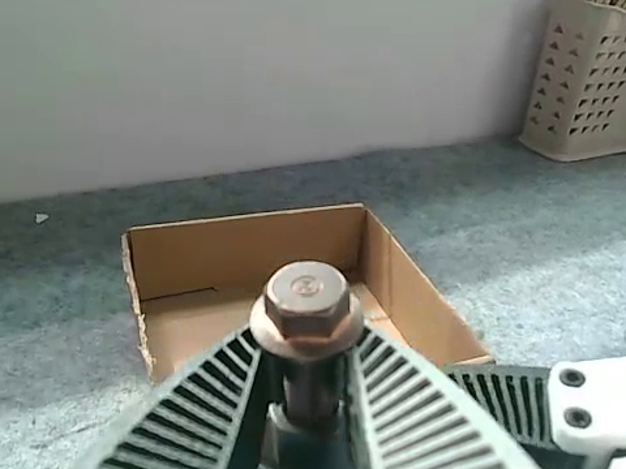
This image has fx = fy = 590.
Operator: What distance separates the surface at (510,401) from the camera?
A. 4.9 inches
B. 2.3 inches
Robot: A
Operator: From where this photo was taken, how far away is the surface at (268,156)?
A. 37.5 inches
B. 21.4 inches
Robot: B
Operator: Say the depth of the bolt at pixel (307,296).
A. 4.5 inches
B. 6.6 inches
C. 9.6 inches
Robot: A
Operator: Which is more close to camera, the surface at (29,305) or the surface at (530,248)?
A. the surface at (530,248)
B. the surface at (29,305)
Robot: B
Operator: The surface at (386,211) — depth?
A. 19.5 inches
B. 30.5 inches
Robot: A
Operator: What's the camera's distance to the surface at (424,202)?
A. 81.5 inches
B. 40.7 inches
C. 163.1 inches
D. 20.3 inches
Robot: D
